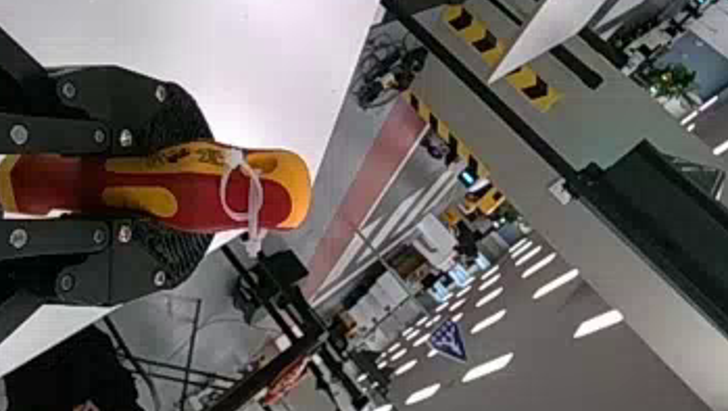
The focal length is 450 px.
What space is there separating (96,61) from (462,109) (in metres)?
2.560

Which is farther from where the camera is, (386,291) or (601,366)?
(386,291)

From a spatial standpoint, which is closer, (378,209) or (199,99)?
(199,99)

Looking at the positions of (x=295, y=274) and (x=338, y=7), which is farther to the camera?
(x=295, y=274)

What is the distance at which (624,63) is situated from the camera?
244.6 cm

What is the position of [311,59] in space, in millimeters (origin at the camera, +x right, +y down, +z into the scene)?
(-65, -181, 550)

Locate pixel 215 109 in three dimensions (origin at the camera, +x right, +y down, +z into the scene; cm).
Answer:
(-16.5, -10.7, 49.7)

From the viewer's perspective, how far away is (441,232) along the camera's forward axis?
32.172 ft

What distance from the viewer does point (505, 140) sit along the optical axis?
262.1 centimetres

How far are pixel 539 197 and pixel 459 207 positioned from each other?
23.675 feet

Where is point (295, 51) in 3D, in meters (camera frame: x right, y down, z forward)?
(-0.080, -0.179, 0.513)

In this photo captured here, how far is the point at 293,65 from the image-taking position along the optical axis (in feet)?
1.745

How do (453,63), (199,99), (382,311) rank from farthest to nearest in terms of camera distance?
1. (382,311)
2. (453,63)
3. (199,99)

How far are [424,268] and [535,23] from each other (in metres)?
9.224

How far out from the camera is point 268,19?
438 millimetres

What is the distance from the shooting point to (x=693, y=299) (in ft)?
4.866

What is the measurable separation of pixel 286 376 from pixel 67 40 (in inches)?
57.34

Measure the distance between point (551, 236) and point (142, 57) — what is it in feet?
8.745

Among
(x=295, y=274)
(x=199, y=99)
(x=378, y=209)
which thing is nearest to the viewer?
(x=199, y=99)

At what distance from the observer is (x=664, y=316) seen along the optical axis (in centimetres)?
240.9

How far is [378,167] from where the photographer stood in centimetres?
434.2

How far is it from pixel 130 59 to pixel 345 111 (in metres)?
2.421

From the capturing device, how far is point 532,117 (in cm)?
245.0
